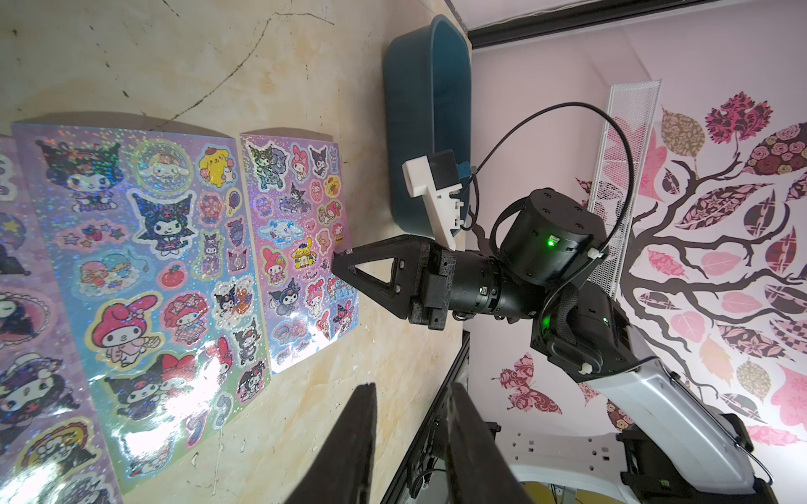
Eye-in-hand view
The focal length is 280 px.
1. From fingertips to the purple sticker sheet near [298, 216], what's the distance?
0.170 m.
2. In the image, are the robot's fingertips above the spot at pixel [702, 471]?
Yes.
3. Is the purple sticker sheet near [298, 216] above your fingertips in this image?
Yes.
